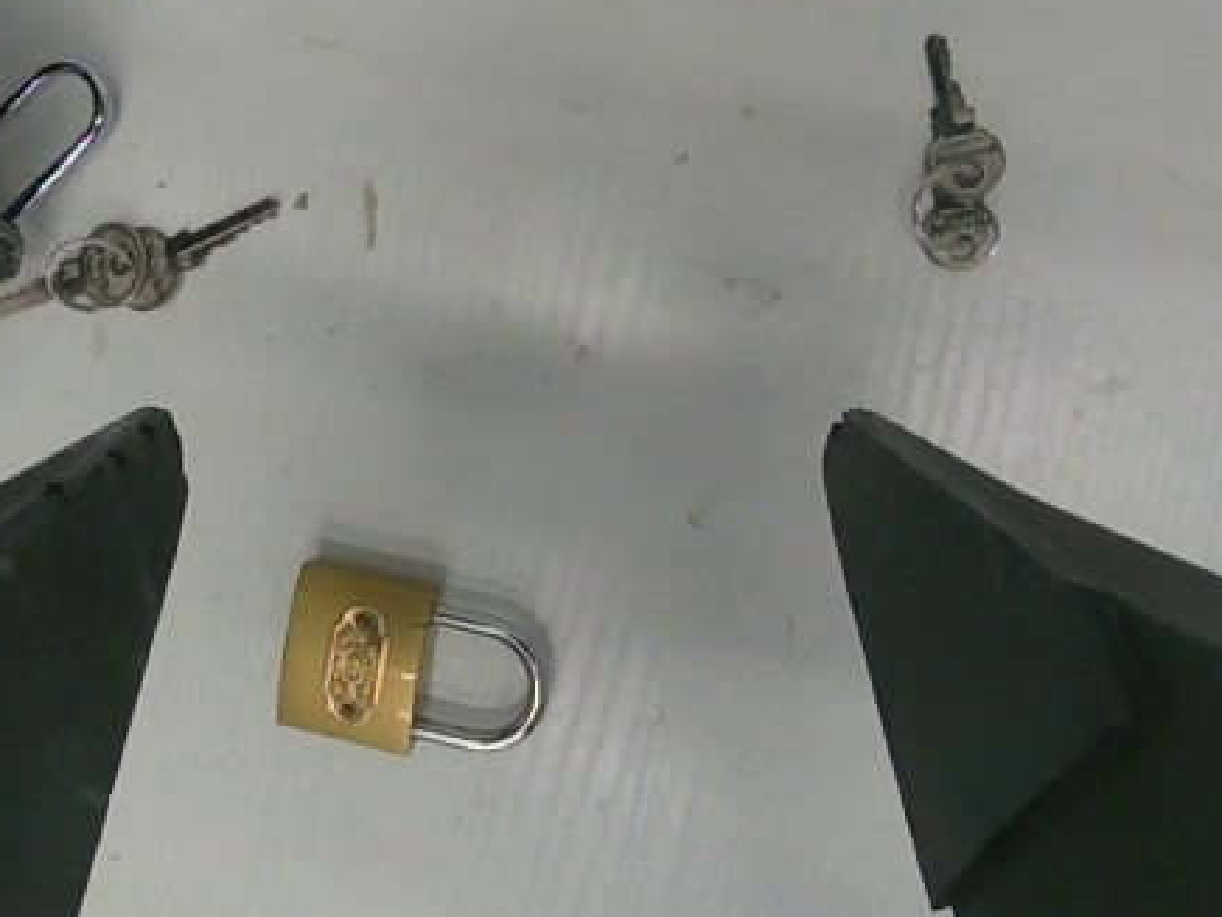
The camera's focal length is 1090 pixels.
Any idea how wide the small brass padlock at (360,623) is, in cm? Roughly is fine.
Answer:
~4 centimeters.
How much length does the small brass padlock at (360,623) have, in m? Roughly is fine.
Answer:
~0.06 meters.
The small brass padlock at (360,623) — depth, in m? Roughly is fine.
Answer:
~0.23 meters.
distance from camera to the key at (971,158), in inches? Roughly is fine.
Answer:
~9 inches.
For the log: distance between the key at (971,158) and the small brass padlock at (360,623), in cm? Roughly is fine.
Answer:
~16 centimeters.
